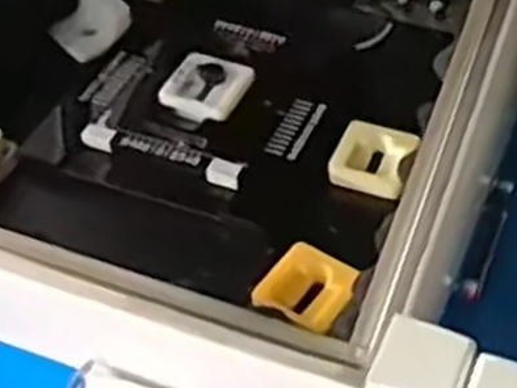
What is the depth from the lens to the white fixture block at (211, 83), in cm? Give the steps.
Opposite edges: (223, 59), (185, 119)
Physical size parallel to the image plane ~ 4.9 cm
Apparent size = sqrt((223 - 185)**2 + (119 - 59)**2) = 71 px
Focal length ~ 990 px
Depth = focal length * physical size / apparent size = 990 * 4.9 / 71 = 68.3 cm
